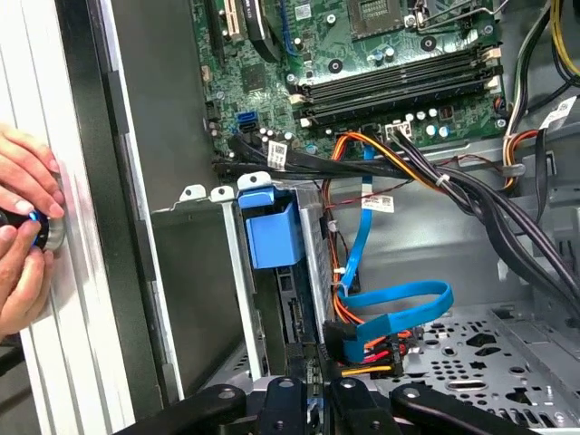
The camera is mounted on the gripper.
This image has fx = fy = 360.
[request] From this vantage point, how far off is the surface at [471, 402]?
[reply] About 19.5 cm.
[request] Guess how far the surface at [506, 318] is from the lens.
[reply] About 29.2 cm.
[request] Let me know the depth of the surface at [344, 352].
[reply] About 12.8 cm.
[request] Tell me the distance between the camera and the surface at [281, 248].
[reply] About 18.0 cm.
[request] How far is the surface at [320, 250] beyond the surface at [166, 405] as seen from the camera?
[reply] About 3.5 cm.
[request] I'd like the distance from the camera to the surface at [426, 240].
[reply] About 31.6 cm.
